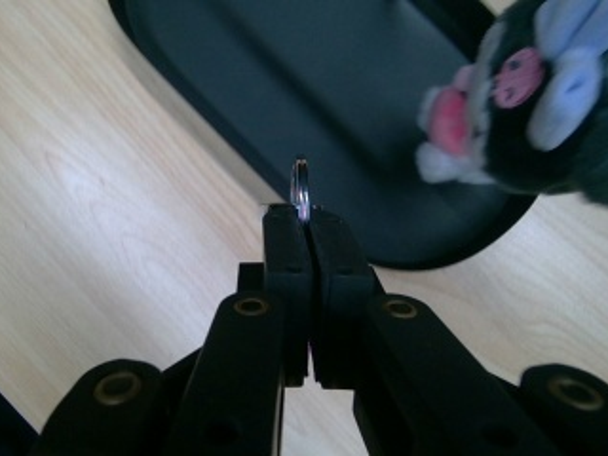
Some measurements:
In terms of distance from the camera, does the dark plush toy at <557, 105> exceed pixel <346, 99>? No.
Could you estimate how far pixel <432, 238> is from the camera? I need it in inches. It's 10.4 in away.
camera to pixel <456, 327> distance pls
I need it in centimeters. Roughly 26.7 cm.
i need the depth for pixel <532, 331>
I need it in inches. Estimated at 10.6 in.
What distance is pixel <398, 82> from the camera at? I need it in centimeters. Estimated at 26.2 cm.
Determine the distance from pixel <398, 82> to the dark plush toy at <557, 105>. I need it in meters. Straight line: 0.134 m.
